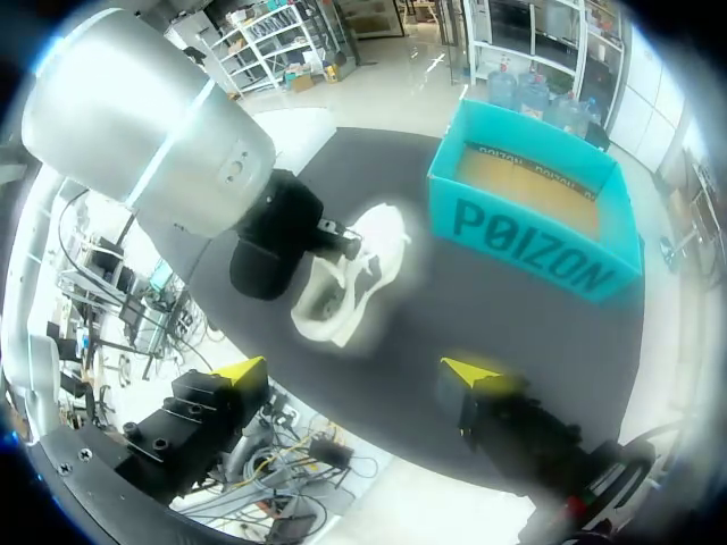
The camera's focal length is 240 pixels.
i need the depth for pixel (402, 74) Somewhere near 2.20 meters.
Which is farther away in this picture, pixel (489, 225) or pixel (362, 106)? Pixel (362, 106) is the more distant one.
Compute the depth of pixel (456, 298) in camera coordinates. Estimated at 0.40 meters.
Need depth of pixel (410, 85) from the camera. I'd say 2.04 meters.
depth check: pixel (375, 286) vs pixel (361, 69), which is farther My answer is pixel (361, 69).
